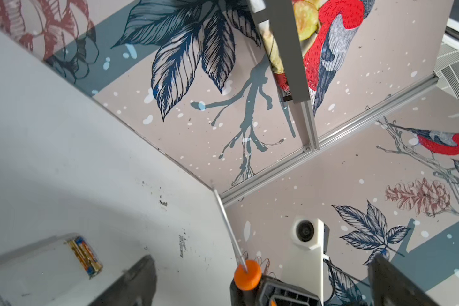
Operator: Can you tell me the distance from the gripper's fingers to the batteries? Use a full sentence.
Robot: The gap from the gripper tips to the batteries is around 26.5 cm.
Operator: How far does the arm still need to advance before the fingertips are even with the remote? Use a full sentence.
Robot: The fingertips would come level with the remote after a forward move of 4.7 cm.
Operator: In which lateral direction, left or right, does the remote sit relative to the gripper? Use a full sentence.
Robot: Compared with the jaws, the remote is off to the left.
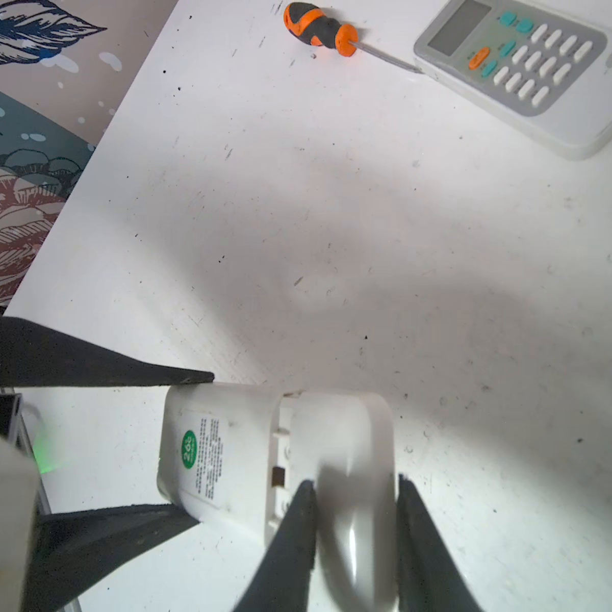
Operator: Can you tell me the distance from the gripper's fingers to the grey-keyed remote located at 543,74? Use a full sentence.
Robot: The gap from the gripper tips to the grey-keyed remote located at 543,74 is around 20.5 cm.
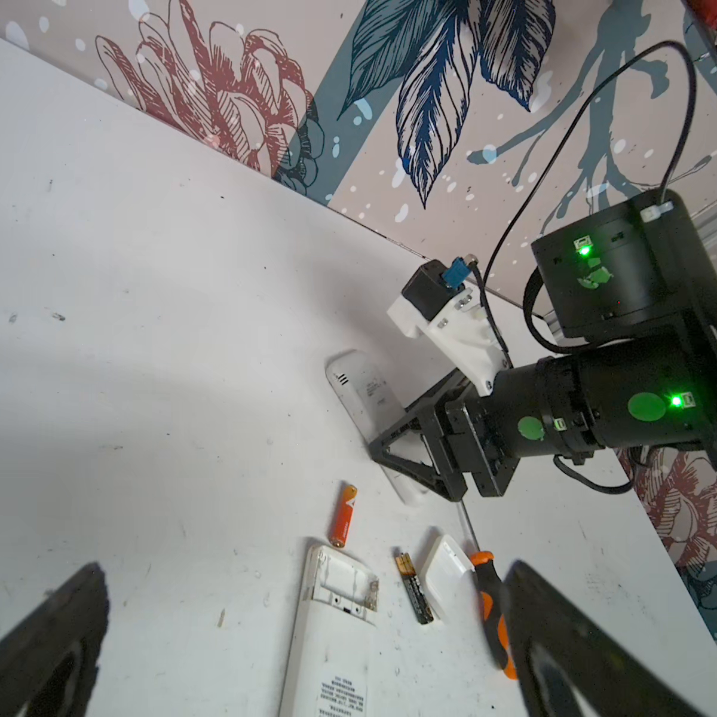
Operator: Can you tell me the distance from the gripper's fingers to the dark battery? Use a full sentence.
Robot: The gap from the gripper tips to the dark battery is around 24.5 cm.
